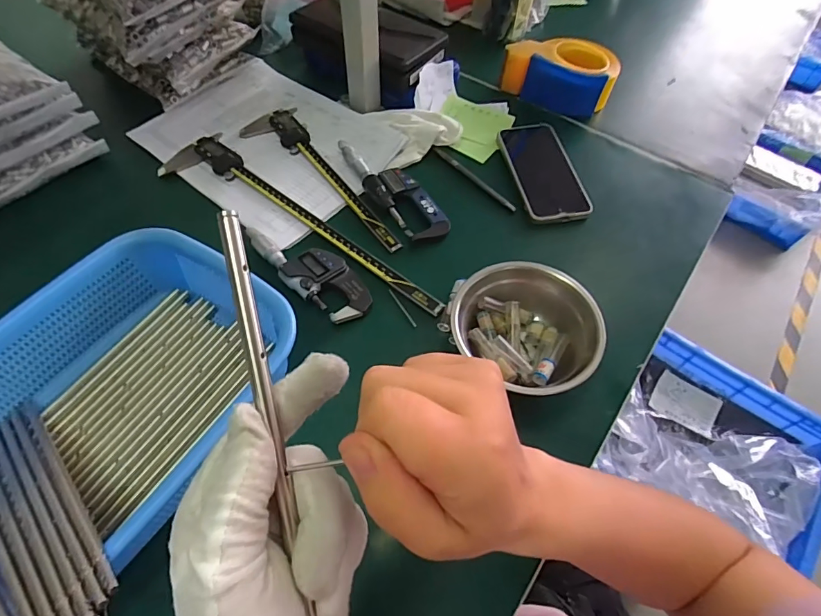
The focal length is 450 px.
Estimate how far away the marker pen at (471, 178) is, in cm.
54.9
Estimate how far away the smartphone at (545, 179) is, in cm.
54.8
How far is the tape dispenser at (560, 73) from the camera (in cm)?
62.6
